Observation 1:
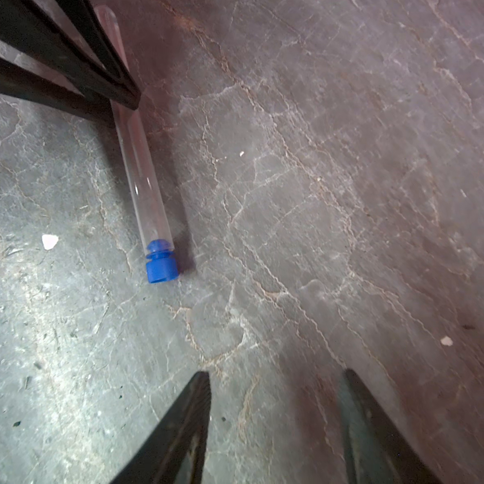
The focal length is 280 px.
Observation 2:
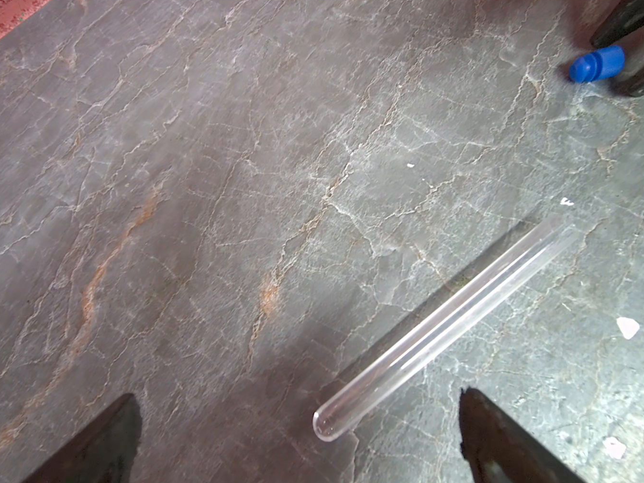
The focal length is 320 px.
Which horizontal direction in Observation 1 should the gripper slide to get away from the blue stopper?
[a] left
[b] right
[b] right
